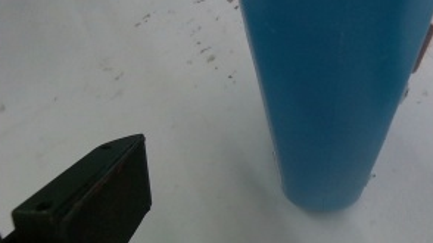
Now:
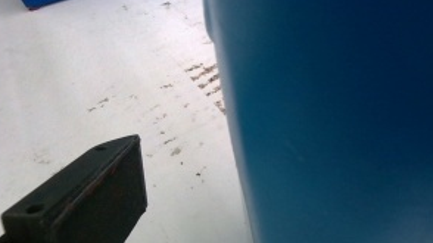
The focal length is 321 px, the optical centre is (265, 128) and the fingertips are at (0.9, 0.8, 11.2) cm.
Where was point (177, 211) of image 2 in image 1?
[215, 106]
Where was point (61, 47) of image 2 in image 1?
out of view
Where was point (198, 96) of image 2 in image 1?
[227, 9]
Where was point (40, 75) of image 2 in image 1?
out of view
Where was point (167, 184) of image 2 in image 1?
[205, 85]
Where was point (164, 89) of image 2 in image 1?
[197, 3]
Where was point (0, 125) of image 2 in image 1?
[67, 40]
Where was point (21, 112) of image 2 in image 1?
[81, 28]
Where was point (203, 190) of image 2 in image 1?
[235, 89]
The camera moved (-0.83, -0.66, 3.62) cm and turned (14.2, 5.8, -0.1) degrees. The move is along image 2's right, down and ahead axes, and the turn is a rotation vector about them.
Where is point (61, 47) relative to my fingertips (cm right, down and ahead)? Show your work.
Match in image 1: out of view, so can't triangulate
Depth ≈ 27.1 cm
Right of the camera ≈ -17.4 cm
Down from the camera ≈ -6.9 cm
Offset = (right, down, depth) − fingertips = (-17.4, -6.9, 27.1) − (0.9, 0.8, 11.2) = (-18.3, -7.7, 15.9) cm
Between the fingers? no
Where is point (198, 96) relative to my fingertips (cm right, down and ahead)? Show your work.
Match in image 1: (227, 9)
Lens distortion: small
Corrected for the turn = (227, 9) rotated by (-14.2, -5.8, 0.1) degrees = (197, 92)
Disparity in y = 92 − 96 = -4 px, too small to triangulate
Depth ≈ 22.3 cm
Right of the camera = (x − centre x) × depth ÷ focal length = (198 − 265) × 22.3 ÷ 321 = -4.7 cm
Down from the camera = (y − centre y) × depth ÷ focal length = (96 − 128) × 22.3 ÷ 321 = -2.2 cm
Offset = (right, down, depth) − fingertips = (-4.7, -2.2, 22.3) − (0.9, 0.8, 11.2) = (-5.6, -3.0, 11.1) cm
Between the fingers? no
